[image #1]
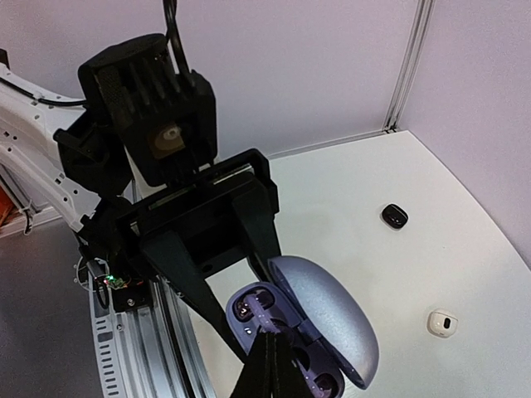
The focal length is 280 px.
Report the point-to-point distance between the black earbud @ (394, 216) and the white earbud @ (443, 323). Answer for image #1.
Around 0.229 metres, point to point.
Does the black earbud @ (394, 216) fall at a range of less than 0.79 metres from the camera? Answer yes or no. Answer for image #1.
Yes.
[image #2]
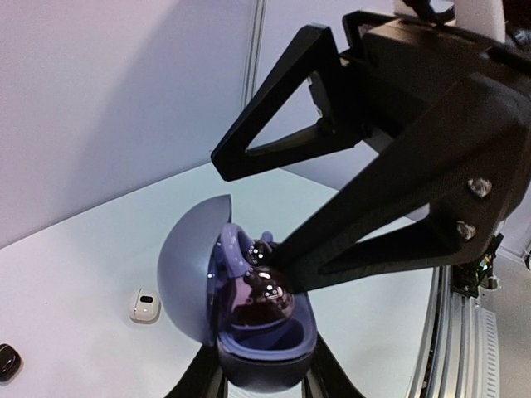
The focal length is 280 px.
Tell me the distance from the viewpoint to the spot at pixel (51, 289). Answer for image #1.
Roughly 0.408 metres from the viewpoint.
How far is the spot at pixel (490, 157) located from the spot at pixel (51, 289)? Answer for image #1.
About 0.971 metres apart.
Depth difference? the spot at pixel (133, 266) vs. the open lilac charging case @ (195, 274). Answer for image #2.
by 0.367 metres
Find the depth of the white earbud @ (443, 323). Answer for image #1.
Roughly 0.372 metres.
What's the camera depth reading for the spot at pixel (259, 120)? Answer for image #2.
Roughly 0.116 metres.
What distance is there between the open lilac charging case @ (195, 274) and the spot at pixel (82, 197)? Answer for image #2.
Roughly 0.611 metres in a straight line.
